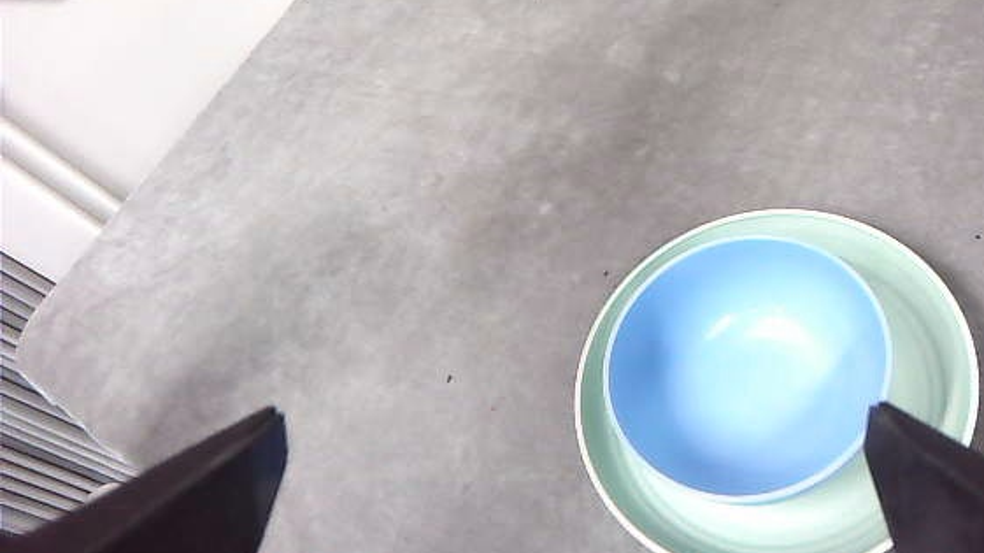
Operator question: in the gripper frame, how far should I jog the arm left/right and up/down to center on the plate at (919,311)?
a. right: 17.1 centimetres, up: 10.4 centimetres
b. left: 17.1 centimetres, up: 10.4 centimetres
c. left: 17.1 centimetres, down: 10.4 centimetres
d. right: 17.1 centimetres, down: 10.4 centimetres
d
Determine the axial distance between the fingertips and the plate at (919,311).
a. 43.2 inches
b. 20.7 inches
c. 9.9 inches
c
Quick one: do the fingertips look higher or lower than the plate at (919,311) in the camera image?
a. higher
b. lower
b
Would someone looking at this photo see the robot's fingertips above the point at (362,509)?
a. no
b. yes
b
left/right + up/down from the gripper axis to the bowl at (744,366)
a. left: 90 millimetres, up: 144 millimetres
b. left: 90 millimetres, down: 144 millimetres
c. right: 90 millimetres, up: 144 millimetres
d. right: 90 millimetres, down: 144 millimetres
d
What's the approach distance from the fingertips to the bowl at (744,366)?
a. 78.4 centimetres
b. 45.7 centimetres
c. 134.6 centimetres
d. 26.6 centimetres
d
